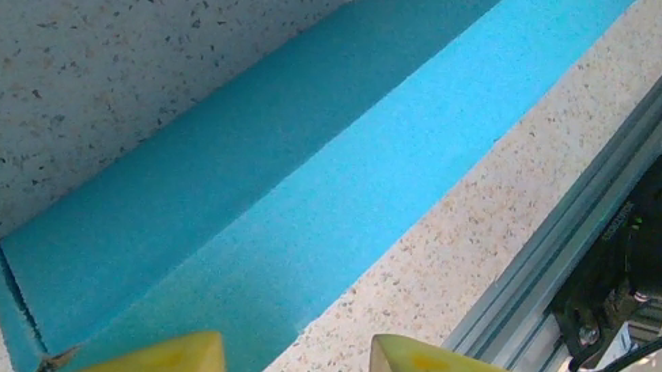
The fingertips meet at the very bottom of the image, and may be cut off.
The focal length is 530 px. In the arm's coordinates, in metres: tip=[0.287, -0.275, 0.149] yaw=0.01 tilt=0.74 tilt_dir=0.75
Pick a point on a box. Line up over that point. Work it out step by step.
Box: pixel (328, 128)
Going straight down, the gripper lands at: (273, 350)
Gap right in the picture ≈ 0.018 m
Gap up in the picture ≈ 0.043 m
Picture right, in the arm's axes = (cos(yaw), sin(yaw)) = (cos(0.01), sin(0.01)) = (1.000, 0.010)
Picture up, in the arm's axes = (-sin(yaw), cos(yaw)) = (-0.010, 1.000)
Move = gap right × picture right + gap up × picture up = 0.018 × (1.000, 0.010) + 0.043 × (-0.010, 1.000) = (0.018, 0.043) m
Target = tip + move = (0.287, -0.275) + (0.018, 0.043) = (0.305, -0.232) m
Distance to move = √(0.018² + 0.043²) = 0.047 m
Lined up to begin with (within 0.02 m)? 0.047 ≥ 0.02, so no
